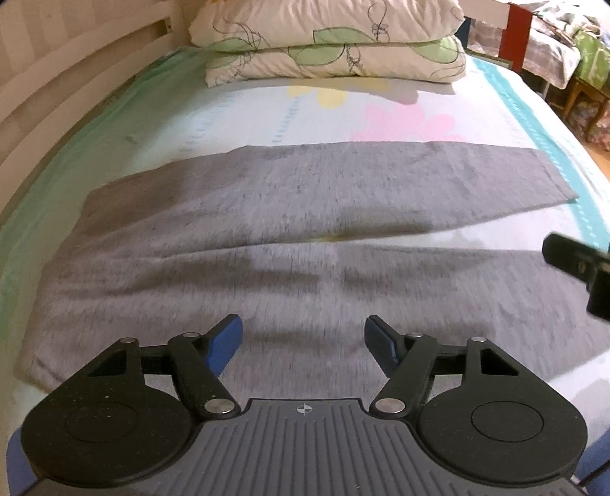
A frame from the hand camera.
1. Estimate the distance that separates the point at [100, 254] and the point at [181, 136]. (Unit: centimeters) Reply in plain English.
About 29.0 centimetres apart.
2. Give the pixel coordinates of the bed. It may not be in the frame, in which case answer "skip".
[501, 123]
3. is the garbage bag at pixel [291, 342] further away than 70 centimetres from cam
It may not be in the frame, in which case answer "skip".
skip
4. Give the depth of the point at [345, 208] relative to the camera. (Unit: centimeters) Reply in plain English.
It's roughly 33.1 centimetres from the lens.
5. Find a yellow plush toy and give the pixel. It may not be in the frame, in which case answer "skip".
skip
